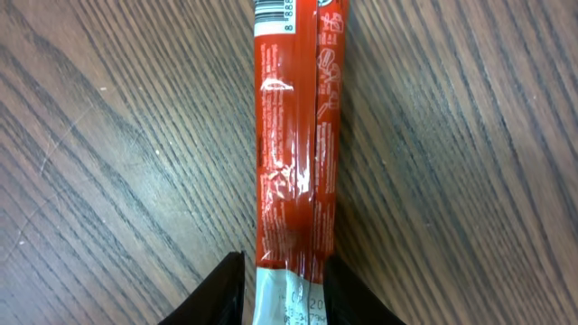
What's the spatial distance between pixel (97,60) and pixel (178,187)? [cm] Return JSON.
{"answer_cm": 5.9}
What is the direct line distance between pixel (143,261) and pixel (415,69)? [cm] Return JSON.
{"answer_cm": 13.3}
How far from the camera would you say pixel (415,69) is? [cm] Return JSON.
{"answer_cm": 9.8}
